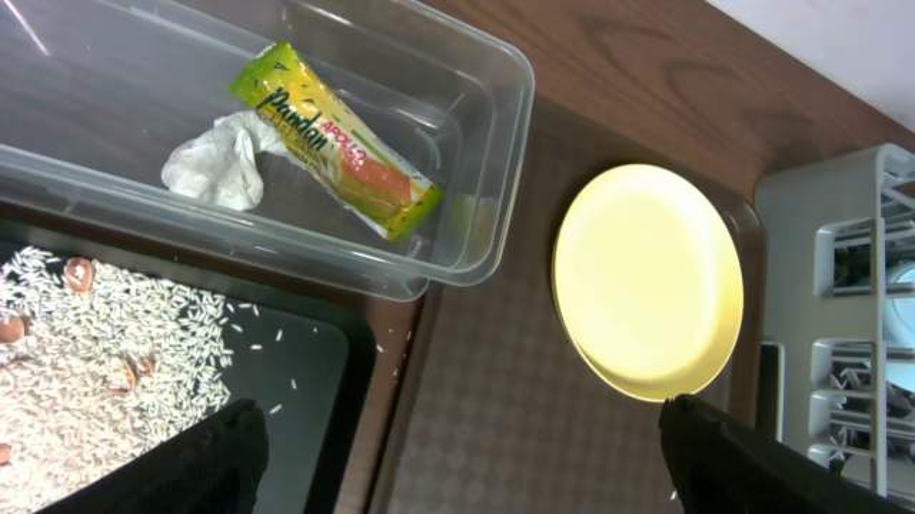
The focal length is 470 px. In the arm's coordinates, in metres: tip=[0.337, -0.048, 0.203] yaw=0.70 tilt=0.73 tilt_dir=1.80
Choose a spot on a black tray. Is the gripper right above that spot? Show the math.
Black tray: pixel (325, 356)
Going straight down, the gripper lands at: (330, 367)
Gap right in the image: about -0.003 m
Gap up in the image: about 0.007 m
Image right, in the arm's axes = (cos(yaw), sin(yaw)) = (cos(0.70), sin(0.70)) = (0.765, 0.644)
Image up, in the arm's axes = (-sin(yaw), cos(yaw)) = (-0.644, 0.765)
Move = gap right * image right + gap up * image up = -0.003 * (0.765, 0.644) + 0.007 * (-0.644, 0.765) = (-0.007, 0.003) m
Goal = tip + move = (0.337, -0.048) + (-0.007, 0.003) = (0.330, -0.045) m
Distance to move = sqrt((-0.007)^2 + 0.003^2) = 0.008 m
Lined up (within 0.02 m)? 0.008 < 0.02, so yes
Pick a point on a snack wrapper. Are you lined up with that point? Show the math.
Snack wrapper: pixel (366, 176)
Going straight down, the gripper lands at: (330, 367)
Gap right in the image: about 0.013 m
Gap up in the image: about 0.120 m
Image right, in the arm's axes = (cos(yaw), sin(yaw)) = (cos(0.70), sin(0.70)) = (0.765, 0.644)
Image up, in the arm's axes = (-sin(yaw), cos(yaw)) = (-0.644, 0.765)
Move = gap right * image right + gap up * image up = 0.013 * (0.765, 0.644) + 0.120 * (-0.644, 0.765) = (-0.067, 0.100) m
Goal = tip + move = (0.337, -0.048) + (-0.067, 0.100) = (0.270, 0.052) m
Distance to move = sqrt((-0.067)^2 + 0.100^2) = 0.120 m
Lined up (within 0.02 m)? 0.120 >= 0.02, so no
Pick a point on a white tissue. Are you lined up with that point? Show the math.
White tissue: pixel (210, 173)
Going straight down, the gripper lands at: (330, 367)
Gap right in the image: about -0.073 m
Gap up in the image: about 0.103 m
Image right, in the arm's axes = (cos(yaw), sin(yaw)) = (cos(0.70), sin(0.70)) = (0.765, 0.644)
Image up, in the arm's axes = (-sin(yaw), cos(yaw)) = (-0.644, 0.765)
Move = gap right * image right + gap up * image up = -0.073 * (0.765, 0.644) + 0.103 * (-0.644, 0.765) = (-0.122, 0.032) m
Goal = tip + move = (0.337, -0.048) + (-0.122, 0.032) = (0.215, -0.016) m
Distance to move = sqrt((-0.122)^2 + 0.032^2) = 0.126 m
Lined up (within 0.02 m)? 0.126 >= 0.02, so no
